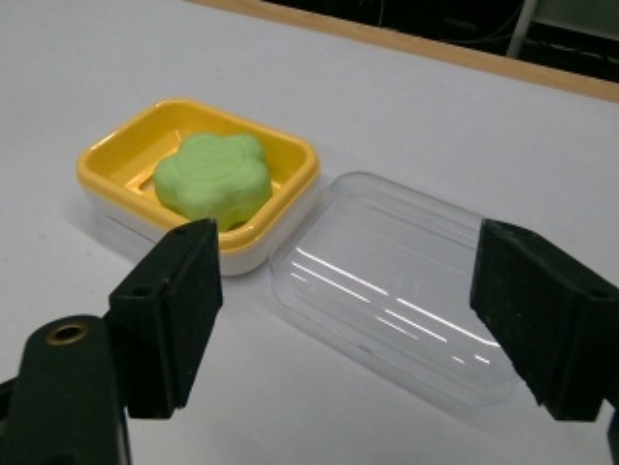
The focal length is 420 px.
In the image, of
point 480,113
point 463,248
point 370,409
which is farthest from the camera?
point 480,113

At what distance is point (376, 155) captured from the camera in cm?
29.8

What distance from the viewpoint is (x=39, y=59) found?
16.10 inches

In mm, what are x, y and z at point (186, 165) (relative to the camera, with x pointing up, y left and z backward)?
(36, 66, -225)

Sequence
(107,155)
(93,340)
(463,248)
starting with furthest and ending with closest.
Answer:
(107,155) → (463,248) → (93,340)

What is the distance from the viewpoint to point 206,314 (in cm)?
8.5

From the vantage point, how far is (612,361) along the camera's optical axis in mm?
68

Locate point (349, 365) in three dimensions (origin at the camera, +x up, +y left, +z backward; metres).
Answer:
(-0.062, -0.019, -0.197)

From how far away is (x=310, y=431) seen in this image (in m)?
0.18

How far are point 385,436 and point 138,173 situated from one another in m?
0.22

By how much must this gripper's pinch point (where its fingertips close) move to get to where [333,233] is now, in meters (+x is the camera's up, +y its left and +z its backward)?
(0.006, -0.005, -0.138)

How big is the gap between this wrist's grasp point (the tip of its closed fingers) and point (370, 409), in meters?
0.10

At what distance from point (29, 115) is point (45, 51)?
0.12 meters

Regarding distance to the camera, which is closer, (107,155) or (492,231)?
(492,231)

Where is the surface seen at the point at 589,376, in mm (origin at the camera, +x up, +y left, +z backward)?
(-24, -46, -69)

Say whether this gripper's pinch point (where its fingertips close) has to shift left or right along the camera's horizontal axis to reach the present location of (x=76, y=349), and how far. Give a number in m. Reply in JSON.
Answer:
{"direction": "left", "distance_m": 0.043}

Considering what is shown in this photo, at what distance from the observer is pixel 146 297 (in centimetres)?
6.6

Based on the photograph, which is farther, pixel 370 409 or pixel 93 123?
pixel 93 123

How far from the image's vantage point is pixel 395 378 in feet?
0.63

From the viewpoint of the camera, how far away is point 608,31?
4.340 feet

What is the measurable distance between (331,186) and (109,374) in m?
0.23

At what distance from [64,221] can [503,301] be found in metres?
0.26

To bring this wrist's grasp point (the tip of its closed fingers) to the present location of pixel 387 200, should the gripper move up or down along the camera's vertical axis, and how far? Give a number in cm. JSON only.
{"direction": "up", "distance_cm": 2.7}

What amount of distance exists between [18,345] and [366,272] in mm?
181

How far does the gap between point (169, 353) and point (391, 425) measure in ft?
0.46

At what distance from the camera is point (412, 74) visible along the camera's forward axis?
0.37 meters
